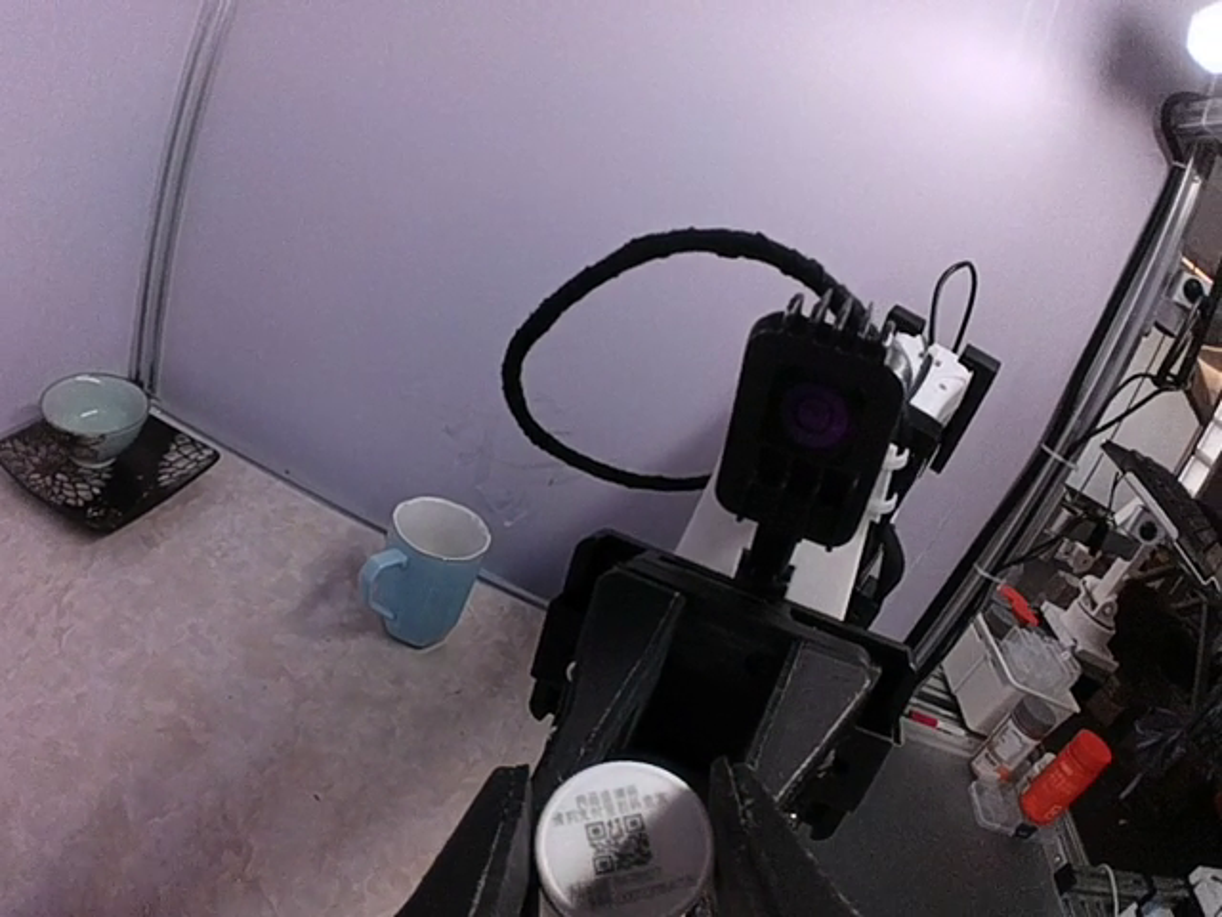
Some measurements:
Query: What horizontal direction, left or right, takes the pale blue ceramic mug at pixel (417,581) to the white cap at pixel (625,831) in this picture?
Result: right
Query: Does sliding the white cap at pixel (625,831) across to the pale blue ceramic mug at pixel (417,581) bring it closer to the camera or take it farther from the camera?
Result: farther
